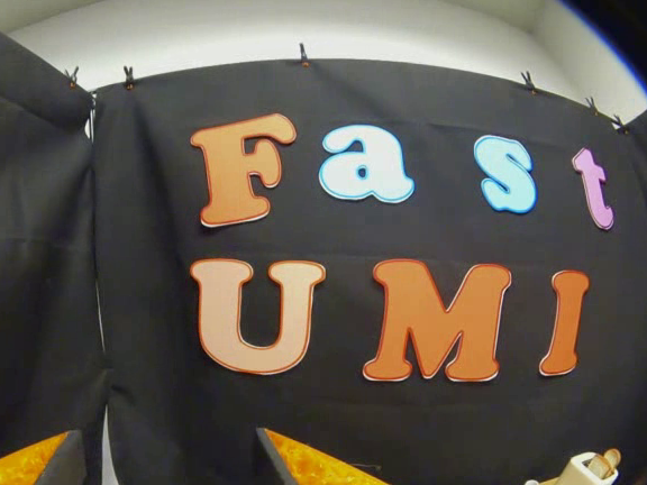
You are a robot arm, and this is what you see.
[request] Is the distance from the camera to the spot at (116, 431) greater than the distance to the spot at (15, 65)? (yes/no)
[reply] Yes.
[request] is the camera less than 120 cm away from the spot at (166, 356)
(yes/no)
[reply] Yes.
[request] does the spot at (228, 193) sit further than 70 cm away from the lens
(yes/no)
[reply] Yes.
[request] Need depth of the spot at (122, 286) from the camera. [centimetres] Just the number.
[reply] 86.5
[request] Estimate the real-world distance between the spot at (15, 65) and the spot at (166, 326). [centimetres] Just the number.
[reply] 90.5
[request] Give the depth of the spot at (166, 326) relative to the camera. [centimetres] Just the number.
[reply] 89.1
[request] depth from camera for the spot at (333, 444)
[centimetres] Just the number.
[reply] 80.0
